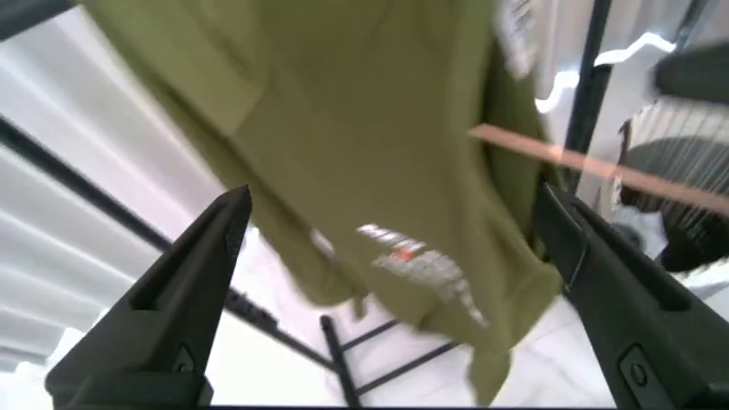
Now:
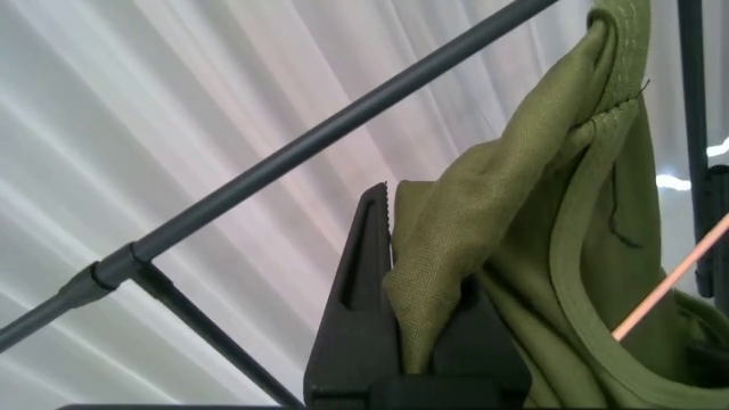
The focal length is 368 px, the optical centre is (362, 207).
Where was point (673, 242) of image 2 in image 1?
[556, 136]
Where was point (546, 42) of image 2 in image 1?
out of view
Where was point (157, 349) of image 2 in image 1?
[27, 188]
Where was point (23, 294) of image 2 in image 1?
out of view
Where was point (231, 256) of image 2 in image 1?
[111, 92]
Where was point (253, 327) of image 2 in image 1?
[144, 174]
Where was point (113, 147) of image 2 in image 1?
out of view
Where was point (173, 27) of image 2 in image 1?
out of view
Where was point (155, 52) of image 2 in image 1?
out of view
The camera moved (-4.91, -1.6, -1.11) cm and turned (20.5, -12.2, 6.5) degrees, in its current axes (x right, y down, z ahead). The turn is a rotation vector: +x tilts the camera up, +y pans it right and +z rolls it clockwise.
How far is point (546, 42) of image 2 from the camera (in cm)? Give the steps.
Match in image 1: out of view, so can't triangulate
Estimated depth ≈ 111.2 cm
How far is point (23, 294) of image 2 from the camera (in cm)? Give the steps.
Match in image 1: out of view, so can't triangulate
Estimated depth ≈ 101.7 cm
